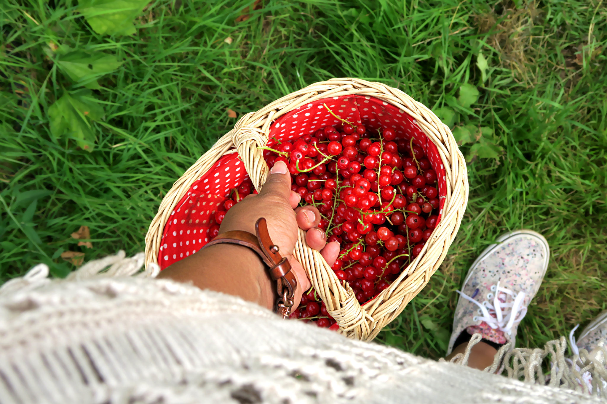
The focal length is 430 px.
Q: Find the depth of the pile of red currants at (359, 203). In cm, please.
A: 45.3 cm
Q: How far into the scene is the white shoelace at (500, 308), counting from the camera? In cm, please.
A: 56.9 cm
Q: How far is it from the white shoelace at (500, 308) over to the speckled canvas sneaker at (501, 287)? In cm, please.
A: 2.8 cm
